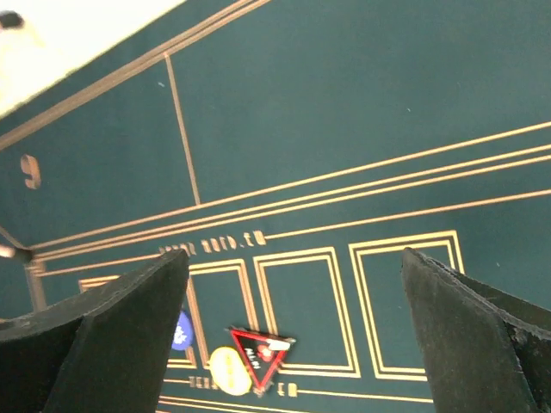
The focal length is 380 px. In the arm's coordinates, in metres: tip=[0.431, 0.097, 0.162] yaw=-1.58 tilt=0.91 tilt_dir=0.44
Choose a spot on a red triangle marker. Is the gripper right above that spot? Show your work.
Red triangle marker: at (262, 348)
Going straight down, the gripper lands at: (389, 242)
Offset right in the image ≈ -0.117 m
Offset up in the image ≈ -0.103 m
Image right, in the arm's axes = (cos(yaw), sin(yaw)) = (cos(-1.58), sin(-1.58)) = (-0.009, -1.000)
Image up, in the arm's axes = (-sin(yaw), cos(yaw)) = (1.000, -0.009)
Move = offset right * image right + offset up * image up = -0.117 * (-0.009, -1.000) + (-0.103) * (1.000, -0.009) = (-0.102, 0.118) m
Goal = tip + move = (0.431, 0.097) + (-0.102, 0.118) = (0.329, 0.215) m
Length of the move = sqrt((-0.102)^2 + 0.118^2) = 0.156 m
Lined up (within 0.02 m)? 0.156 >= 0.02, so no
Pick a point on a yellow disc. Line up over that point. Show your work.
Yellow disc: at (231, 379)
Going straight down, the gripper lands at: (389, 242)
Offset right in the image ≈ -0.159 m
Offset up in the image ≈ -0.143 m
Image right, in the arm's axes = (cos(yaw), sin(yaw)) = (cos(-1.58), sin(-1.58)) = (-0.009, -1.000)
Image up, in the arm's axes = (-sin(yaw), cos(yaw)) = (1.000, -0.009)
Move = offset right * image right + offset up * image up = -0.159 * (-0.009, -1.000) + (-0.143) * (1.000, -0.009) = (-0.142, 0.160) m
Goal = tip + move = (0.431, 0.097) + (-0.142, 0.160) = (0.289, 0.257) m
Length of the move = sqrt((-0.142)^2 + 0.160^2) = 0.214 m
Lined up already (within 0.02 m)? 0.214 >= 0.02, so no
